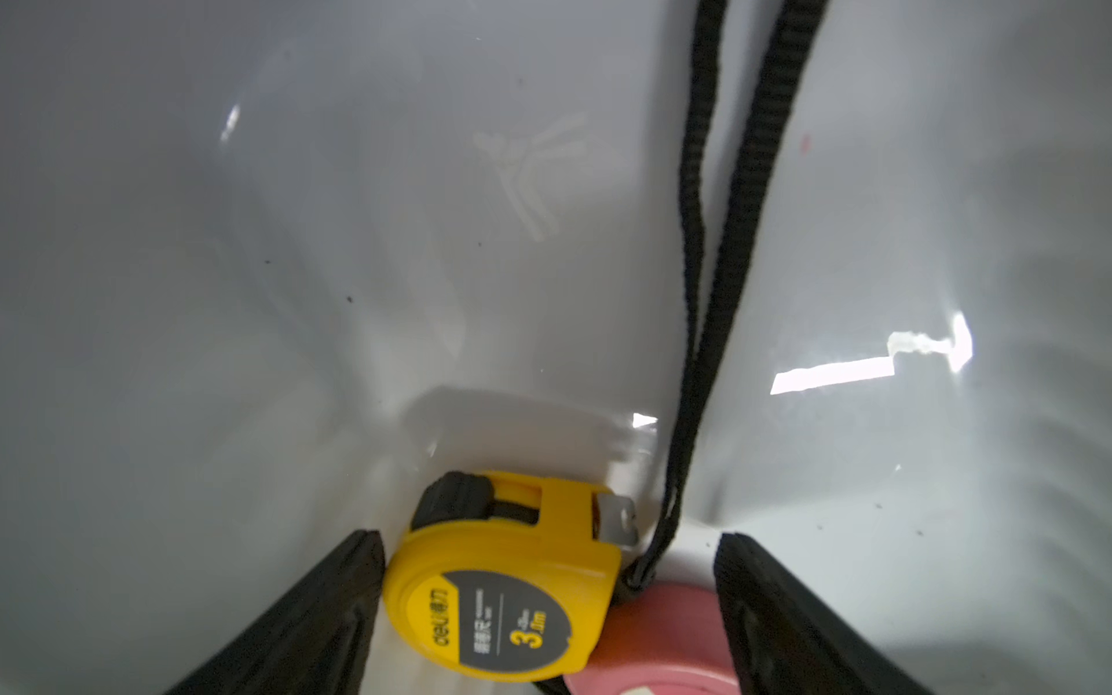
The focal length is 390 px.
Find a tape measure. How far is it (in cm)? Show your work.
Location: (504, 568)
Edge pixels: (408, 530), (607, 608)
Size in the image = √((607 - 408)² + (608 - 530)²) = 214 px
Real size ≈ 4.7 cm
Distance from the camera = focal length × real size / size in the image = 390 × 4.7 / 214 = 8.6 cm
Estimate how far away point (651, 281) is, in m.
0.076
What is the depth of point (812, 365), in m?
0.078
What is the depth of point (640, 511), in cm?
10.4
